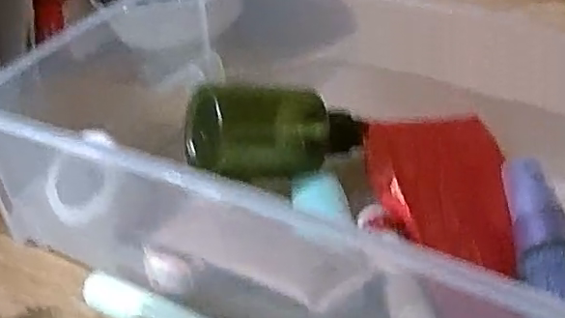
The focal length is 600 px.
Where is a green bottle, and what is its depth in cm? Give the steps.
Position in the image: (240, 130)
Endpoints: (271, 178), (277, 87)
Span in the image = √((277 − 271)² + (178 − 87)²) = 91 px
Actual span ≈ 3.9 cm
Distance = focal length × actual span / span in the image = 600 × 3.9 / 91 = 25.7 cm
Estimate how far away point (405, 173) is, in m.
0.240
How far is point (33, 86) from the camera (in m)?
0.231
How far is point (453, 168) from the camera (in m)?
0.242
